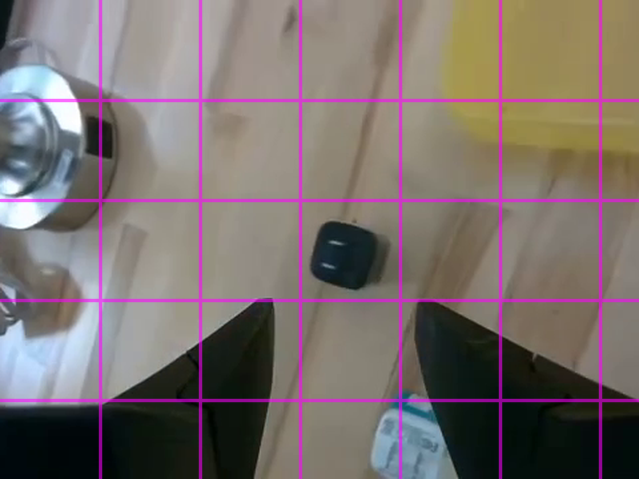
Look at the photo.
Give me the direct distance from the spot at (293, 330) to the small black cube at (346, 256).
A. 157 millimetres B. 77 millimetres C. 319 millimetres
B.
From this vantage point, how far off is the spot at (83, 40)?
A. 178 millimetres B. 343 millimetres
B.
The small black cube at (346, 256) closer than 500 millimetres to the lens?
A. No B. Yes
B.
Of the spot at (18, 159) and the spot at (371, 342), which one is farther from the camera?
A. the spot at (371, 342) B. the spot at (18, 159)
B.
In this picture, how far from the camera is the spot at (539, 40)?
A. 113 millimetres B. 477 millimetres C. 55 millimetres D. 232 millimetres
D.
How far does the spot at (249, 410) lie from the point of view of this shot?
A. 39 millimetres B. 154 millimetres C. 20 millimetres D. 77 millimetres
D.
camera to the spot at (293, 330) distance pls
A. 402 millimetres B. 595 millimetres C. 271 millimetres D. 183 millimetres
C.
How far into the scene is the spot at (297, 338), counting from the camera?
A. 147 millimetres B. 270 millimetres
B.
